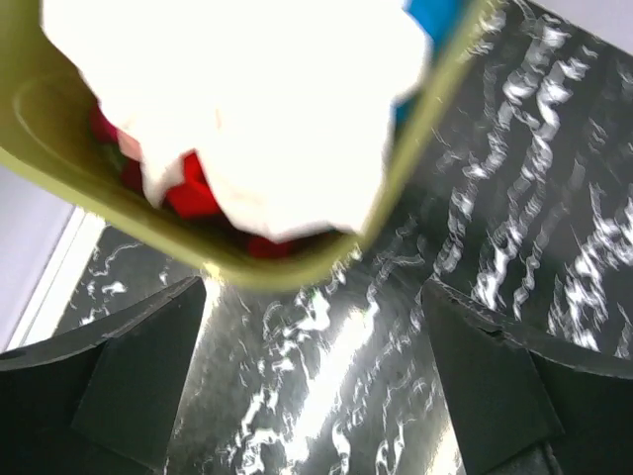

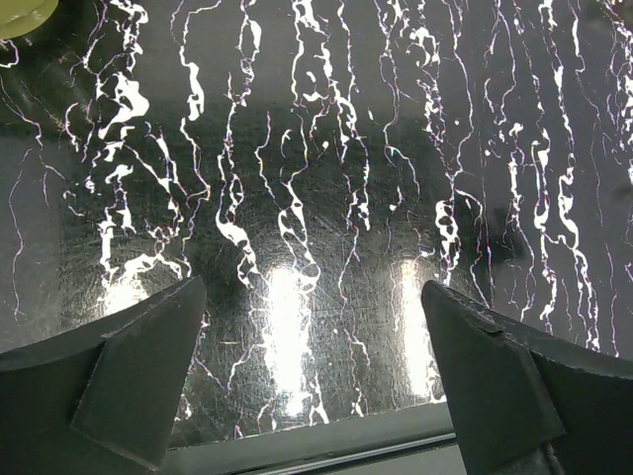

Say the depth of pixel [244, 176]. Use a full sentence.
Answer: In this image, the depth of pixel [244, 176] is roughly 13.5 inches.
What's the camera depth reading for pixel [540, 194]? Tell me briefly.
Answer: Pixel [540, 194] lies at roughly 17.4 inches from the camera.
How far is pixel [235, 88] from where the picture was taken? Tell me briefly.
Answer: The camera depth at pixel [235, 88] is 13.7 inches.
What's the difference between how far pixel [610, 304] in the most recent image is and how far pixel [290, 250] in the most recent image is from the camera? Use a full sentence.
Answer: How much farther pixel [610, 304] in the most recent image is than pixel [290, 250] in the most recent image from the camera: 4.3 inches.
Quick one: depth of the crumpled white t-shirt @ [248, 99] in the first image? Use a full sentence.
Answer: Along the camera's viewing axis, the crumpled white t-shirt @ [248, 99] in the first image is 9.8 inches out.
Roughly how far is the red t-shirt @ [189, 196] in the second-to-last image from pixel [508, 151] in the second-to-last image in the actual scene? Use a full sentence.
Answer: The direct distance between the red t-shirt @ [189, 196] in the second-to-last image and pixel [508, 151] in the second-to-last image works out to 13.3 inches.
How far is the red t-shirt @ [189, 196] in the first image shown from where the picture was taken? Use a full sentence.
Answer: The range from the camera to the red t-shirt @ [189, 196] in the first image shown is 11.5 inches.
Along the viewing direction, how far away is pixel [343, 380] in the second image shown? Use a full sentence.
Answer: The photo places pixel [343, 380] in the second image shown at a depth of 14.0 inches.
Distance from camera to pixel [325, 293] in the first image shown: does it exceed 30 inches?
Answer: No
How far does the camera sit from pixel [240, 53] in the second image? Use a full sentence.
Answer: The depth of pixel [240, 53] in the second image is 13.9 inches.
